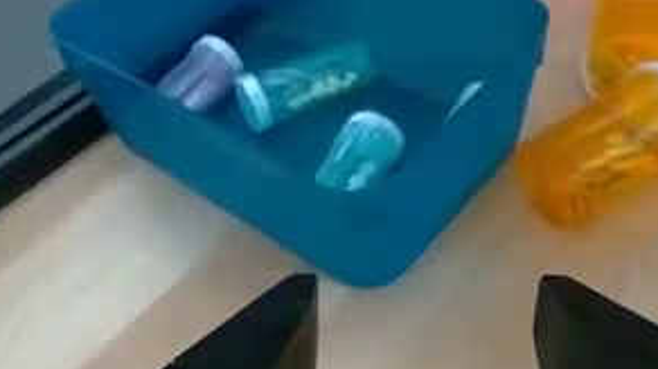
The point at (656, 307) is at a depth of 10 inches.
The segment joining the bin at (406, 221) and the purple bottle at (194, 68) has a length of 6 inches.
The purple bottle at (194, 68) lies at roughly 14 inches from the camera.
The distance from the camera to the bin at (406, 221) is 10 inches.
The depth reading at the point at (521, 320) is 10 inches.
